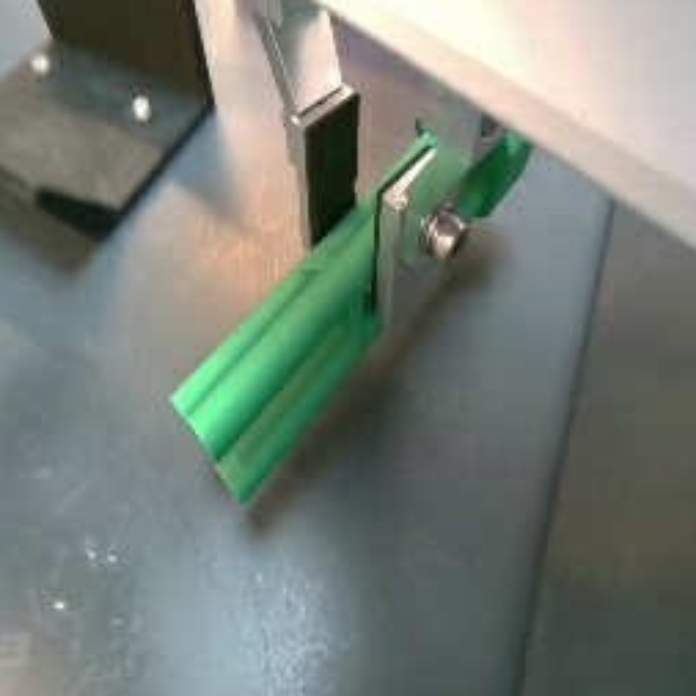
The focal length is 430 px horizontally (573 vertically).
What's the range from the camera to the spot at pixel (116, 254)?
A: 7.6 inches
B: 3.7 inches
A: 7.6 inches
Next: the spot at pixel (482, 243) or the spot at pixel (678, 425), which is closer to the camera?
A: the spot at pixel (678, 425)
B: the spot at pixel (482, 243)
A: the spot at pixel (678, 425)
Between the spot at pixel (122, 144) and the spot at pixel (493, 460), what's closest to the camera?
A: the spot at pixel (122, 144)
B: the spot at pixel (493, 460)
B: the spot at pixel (493, 460)
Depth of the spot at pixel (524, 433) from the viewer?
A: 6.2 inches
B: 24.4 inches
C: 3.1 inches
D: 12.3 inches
A: 6.2 inches
